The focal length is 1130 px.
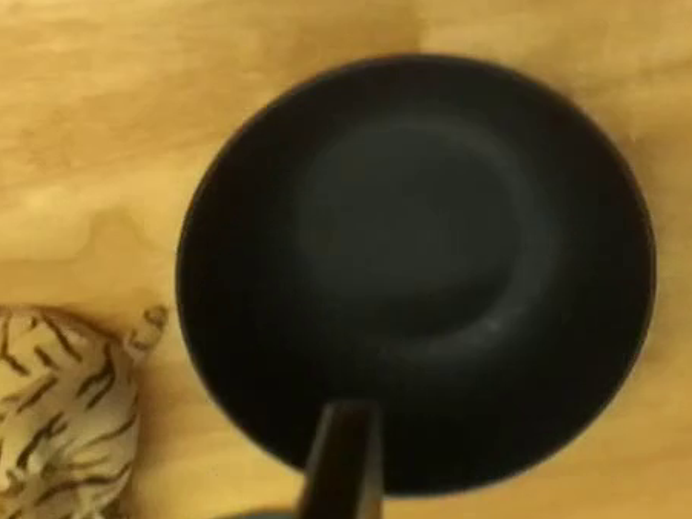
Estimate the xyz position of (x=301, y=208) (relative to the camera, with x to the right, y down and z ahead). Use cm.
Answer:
(-1.7, -2.0, 45.6)

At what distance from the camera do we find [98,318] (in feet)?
1.574

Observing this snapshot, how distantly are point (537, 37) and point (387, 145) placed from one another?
0.072 m

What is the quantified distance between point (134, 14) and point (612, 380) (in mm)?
226

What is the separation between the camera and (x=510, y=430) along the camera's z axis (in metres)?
0.440

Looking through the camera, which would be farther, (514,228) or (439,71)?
(514,228)

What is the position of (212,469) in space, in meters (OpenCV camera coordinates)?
(-0.058, 0.093, 0.503)

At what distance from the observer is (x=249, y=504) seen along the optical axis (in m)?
0.509

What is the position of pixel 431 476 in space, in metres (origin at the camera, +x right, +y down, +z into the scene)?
(0.034, 0.085, 0.433)

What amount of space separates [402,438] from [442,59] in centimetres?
15.2

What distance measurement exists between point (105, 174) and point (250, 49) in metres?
0.077

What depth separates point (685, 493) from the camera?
1.650 ft

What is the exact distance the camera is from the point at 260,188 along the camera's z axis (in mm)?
433

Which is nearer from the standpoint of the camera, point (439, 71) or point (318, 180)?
point (439, 71)

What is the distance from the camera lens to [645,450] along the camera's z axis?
0.496 meters

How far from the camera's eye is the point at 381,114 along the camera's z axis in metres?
0.444

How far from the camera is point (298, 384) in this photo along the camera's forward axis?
454 mm

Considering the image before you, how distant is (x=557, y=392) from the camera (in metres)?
0.439

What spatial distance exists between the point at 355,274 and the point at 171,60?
0.361 feet

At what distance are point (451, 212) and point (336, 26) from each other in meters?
0.086
